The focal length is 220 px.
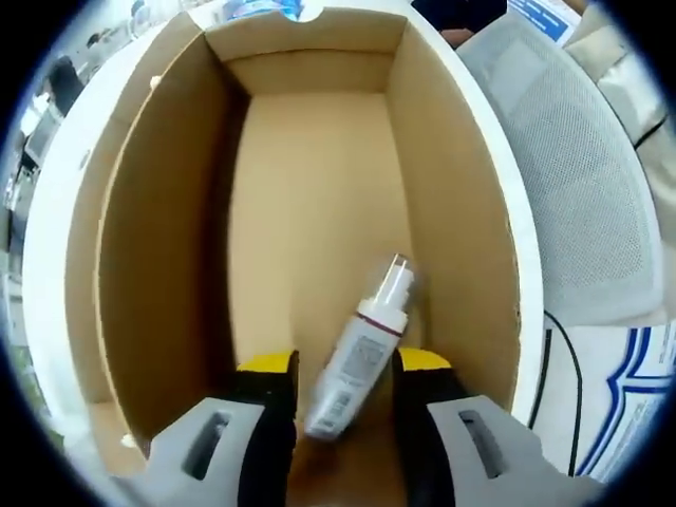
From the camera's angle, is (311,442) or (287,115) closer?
(311,442)

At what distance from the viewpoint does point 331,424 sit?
0.092 metres

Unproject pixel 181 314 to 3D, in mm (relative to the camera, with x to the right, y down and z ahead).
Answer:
(-91, 35, 95)

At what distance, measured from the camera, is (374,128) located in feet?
0.543

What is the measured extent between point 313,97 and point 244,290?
17.2cm

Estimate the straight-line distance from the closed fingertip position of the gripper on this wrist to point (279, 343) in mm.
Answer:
41

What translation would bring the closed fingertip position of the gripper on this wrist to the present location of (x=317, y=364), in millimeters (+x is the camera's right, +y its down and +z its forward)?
(-16, 22, 5)

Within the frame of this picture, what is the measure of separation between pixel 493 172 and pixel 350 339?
0.320 ft

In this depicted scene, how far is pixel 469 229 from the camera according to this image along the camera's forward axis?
8.7 centimetres

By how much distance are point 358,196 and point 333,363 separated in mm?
107

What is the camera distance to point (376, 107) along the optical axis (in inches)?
6.68

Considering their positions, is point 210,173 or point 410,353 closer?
point 410,353

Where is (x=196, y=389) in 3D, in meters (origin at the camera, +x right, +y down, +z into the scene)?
(-0.087, 0.080, 0.089)

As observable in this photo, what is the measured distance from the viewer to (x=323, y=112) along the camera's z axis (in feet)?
0.535

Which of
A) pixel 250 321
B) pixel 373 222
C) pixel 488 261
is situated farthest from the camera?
pixel 373 222

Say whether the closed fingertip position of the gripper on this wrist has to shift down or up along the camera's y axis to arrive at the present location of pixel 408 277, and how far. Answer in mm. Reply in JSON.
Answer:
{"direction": "up", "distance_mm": 36}

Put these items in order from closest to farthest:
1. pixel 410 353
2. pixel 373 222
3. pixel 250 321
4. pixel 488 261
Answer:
pixel 488 261 < pixel 410 353 < pixel 250 321 < pixel 373 222

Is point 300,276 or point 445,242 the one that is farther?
point 300,276

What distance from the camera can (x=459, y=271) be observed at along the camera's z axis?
96 mm

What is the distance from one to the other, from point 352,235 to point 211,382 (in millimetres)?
137

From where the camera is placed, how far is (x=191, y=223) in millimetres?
113

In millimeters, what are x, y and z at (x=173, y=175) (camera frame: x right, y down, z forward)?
(-97, -43, 93)

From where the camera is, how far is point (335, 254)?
142 millimetres

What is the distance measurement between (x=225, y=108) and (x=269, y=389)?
0.199 m

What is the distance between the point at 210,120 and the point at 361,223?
0.453ft

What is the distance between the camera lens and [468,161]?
3.19 inches

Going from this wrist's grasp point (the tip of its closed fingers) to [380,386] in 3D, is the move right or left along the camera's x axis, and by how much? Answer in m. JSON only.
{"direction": "right", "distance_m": 0.026}
